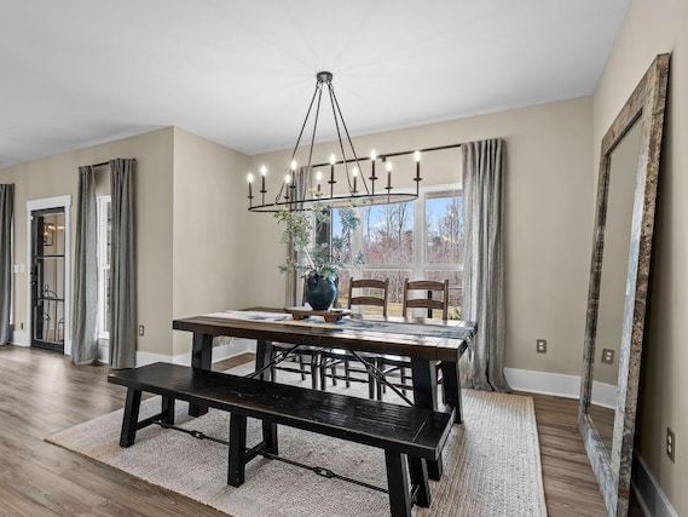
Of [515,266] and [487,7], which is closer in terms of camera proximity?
[487,7]

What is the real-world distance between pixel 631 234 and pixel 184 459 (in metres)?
2.83

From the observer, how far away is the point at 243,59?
9.66 feet

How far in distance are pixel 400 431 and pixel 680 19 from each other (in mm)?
2166

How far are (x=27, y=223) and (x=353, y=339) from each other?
5859 millimetres

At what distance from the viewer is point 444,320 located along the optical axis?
10.2 ft

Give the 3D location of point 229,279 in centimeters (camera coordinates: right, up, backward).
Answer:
(-151, -27, -511)

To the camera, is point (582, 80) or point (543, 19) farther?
point (582, 80)

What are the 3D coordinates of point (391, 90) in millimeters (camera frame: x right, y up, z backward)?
(414, 1487, -3497)

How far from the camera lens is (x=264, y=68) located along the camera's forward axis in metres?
3.08

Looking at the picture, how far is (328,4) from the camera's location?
2.32m

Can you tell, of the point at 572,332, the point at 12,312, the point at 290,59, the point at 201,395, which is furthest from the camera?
the point at 12,312

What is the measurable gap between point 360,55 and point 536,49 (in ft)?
4.09

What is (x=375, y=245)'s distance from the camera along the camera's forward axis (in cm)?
462

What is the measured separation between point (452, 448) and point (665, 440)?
3.84 ft

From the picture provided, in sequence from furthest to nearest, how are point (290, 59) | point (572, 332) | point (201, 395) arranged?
point (572, 332) → point (290, 59) → point (201, 395)

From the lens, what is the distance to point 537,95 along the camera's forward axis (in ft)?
11.8

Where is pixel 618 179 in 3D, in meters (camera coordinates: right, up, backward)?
(1.76, 0.50, -2.58)

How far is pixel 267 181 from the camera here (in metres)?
5.21

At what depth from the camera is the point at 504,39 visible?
2.72 metres

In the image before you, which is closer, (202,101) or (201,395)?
(201,395)

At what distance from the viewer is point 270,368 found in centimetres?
330

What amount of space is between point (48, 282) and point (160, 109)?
3.44m
